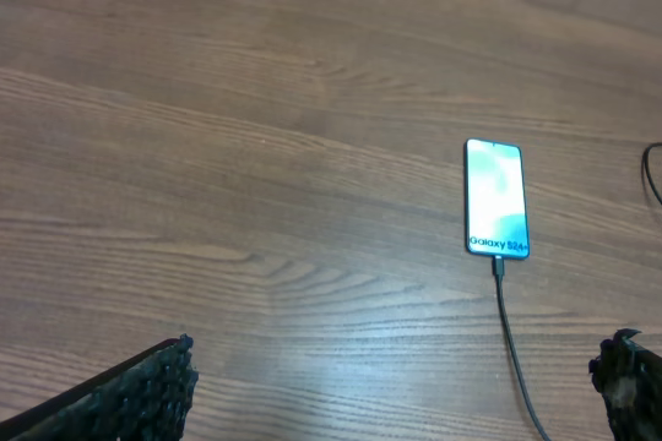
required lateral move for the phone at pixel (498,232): right
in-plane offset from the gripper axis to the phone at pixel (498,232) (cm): right: 13, down: 15
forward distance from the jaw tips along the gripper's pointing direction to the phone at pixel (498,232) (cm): 34
